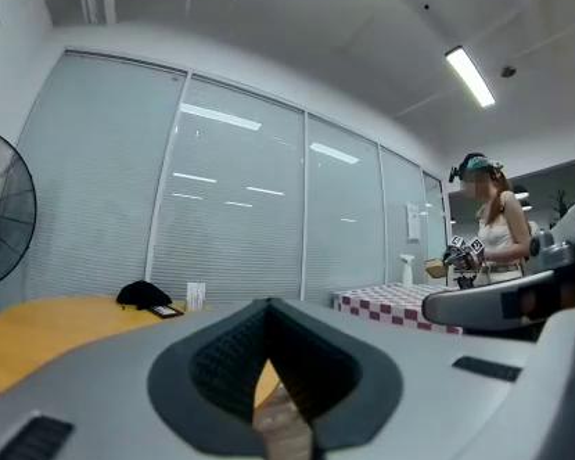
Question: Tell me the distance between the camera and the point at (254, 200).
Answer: From the viewpoint of this photo, the point at (254, 200) is 4.8 ft away.

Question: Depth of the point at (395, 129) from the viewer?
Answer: From the lens, the point at (395, 129) is about 8.9 ft away.

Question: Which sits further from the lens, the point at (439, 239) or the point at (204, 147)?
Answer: Given the point at (204, 147) and the point at (439, 239), the farther one from the lens is the point at (439, 239).

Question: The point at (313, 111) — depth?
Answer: As far as I can tell, the point at (313, 111) is 6.0 ft from the camera.

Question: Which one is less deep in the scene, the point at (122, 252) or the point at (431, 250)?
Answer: Between the point at (122, 252) and the point at (431, 250), the one closer to the camera is the point at (122, 252).

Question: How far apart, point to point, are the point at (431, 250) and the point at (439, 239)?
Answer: The actual distance between the point at (431, 250) and the point at (439, 239) is close to 1.5 ft.

